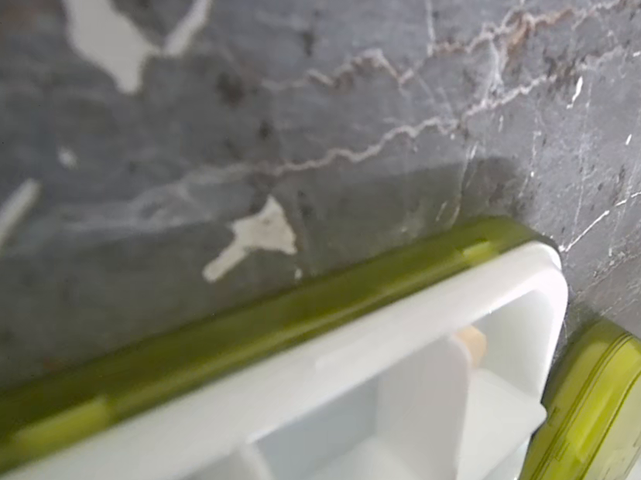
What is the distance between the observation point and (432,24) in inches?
2.56

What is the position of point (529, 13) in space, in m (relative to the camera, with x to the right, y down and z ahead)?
(0.031, -0.032, 0.073)

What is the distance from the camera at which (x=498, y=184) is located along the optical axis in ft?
0.283

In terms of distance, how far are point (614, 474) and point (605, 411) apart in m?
0.037

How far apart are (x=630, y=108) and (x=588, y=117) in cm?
1.7

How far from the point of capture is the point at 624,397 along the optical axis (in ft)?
0.406

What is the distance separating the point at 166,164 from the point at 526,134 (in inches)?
2.27

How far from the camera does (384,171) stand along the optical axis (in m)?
0.071

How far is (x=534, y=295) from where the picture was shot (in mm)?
80

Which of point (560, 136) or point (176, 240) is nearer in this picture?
point (176, 240)

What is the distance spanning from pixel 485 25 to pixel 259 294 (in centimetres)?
4.6

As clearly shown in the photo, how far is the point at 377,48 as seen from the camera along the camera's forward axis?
0.206ft

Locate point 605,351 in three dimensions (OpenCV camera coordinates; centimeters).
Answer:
(7.8, 2.9, 12.8)

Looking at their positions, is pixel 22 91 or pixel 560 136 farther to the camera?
pixel 560 136

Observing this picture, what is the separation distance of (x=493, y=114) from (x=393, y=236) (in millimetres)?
24

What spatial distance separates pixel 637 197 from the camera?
123 mm

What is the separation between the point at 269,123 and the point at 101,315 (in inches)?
0.96

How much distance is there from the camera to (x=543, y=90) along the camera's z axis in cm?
8.3

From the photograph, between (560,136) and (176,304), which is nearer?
(176,304)

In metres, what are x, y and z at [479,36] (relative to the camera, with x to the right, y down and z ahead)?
(0.022, -0.027, 0.070)

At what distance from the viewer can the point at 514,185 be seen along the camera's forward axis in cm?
8.9
